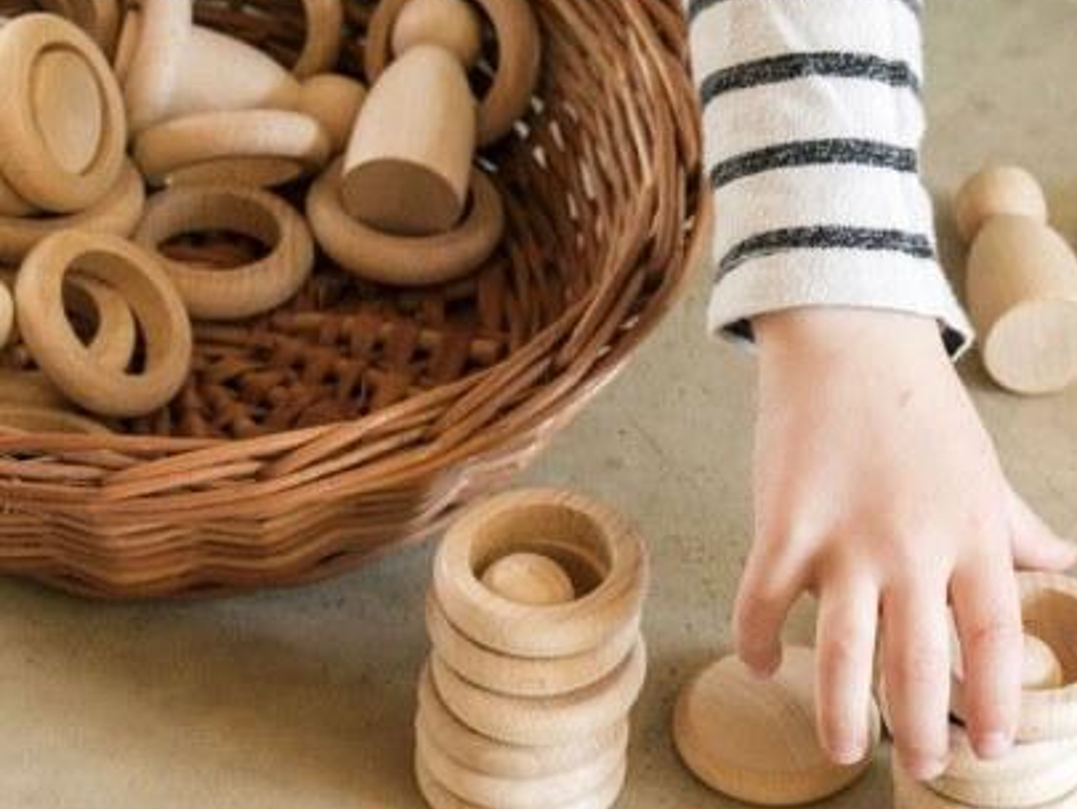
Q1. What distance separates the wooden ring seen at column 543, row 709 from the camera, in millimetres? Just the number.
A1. 972

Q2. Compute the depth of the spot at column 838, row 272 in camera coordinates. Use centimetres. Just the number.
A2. 94.4

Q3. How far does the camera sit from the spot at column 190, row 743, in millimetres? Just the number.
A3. 1026

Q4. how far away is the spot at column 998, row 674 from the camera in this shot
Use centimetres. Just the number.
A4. 92.1

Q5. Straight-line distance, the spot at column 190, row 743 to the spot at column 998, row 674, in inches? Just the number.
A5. 8.5

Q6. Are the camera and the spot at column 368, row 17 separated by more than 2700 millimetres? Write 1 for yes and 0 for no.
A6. 0

